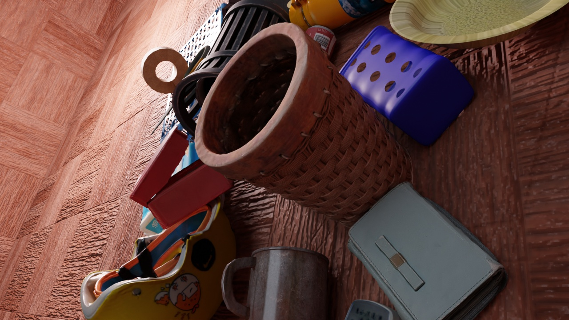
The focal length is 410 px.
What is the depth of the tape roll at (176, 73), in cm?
85.0
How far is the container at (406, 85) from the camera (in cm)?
46.1
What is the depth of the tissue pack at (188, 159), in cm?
80.4
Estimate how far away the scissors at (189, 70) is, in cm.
82.6
